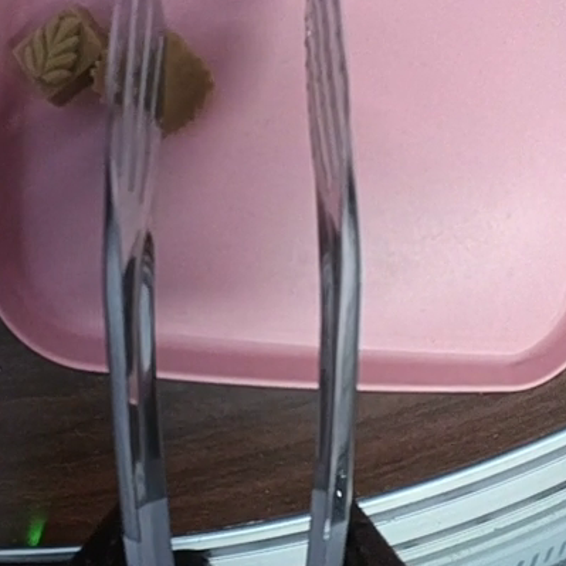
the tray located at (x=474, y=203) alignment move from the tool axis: Right: 7.8 cm and up: 4.9 cm.
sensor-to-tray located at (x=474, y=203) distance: 14.3 cm.
